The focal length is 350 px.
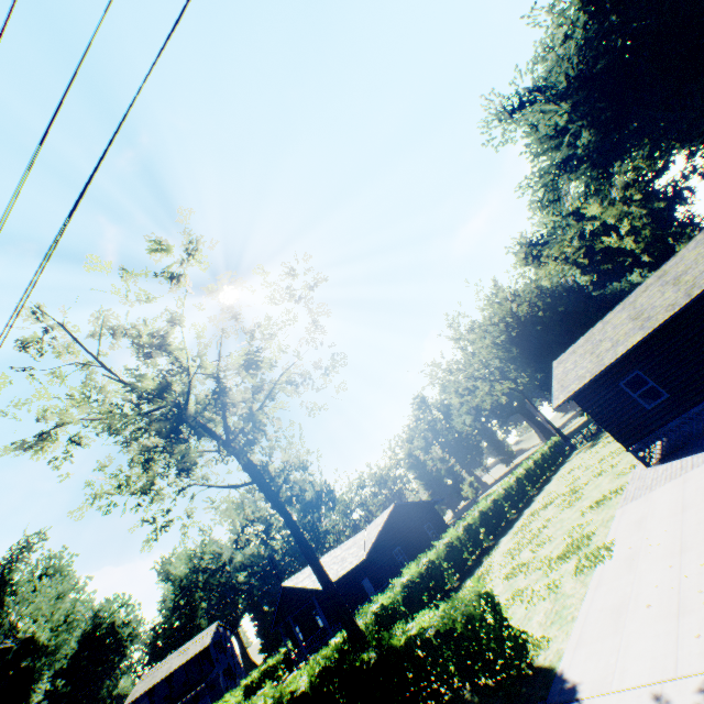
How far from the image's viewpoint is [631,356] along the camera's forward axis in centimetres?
1661

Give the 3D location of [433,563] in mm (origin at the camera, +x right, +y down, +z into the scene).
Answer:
(5384, 13911, 23125)

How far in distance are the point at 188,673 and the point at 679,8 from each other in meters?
89.3

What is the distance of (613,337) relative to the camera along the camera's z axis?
1798 centimetres

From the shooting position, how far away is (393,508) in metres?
33.5

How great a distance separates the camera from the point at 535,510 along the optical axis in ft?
84.8

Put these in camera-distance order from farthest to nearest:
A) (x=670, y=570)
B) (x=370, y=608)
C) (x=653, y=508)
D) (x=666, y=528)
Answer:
(x=370, y=608)
(x=653, y=508)
(x=666, y=528)
(x=670, y=570)

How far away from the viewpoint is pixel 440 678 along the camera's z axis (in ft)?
30.1

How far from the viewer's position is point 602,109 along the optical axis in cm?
3262

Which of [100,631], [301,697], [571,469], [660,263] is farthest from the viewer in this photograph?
[100,631]

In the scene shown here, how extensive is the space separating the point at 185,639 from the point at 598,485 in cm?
9747

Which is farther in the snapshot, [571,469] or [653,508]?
[571,469]

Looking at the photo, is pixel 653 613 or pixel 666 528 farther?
pixel 666 528

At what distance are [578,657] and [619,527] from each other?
262 inches

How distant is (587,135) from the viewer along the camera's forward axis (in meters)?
31.8

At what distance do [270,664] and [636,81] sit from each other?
68.3 metres

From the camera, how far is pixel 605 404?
57.4 ft

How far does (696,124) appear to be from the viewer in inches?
1326

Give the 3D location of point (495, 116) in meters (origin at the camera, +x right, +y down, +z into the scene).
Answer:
(15.92, -26.16, 39.03)

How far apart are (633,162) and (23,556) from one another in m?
71.4

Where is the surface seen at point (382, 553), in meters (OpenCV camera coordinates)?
(2.59, 17.29, 30.16)

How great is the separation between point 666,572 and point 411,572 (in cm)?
1630
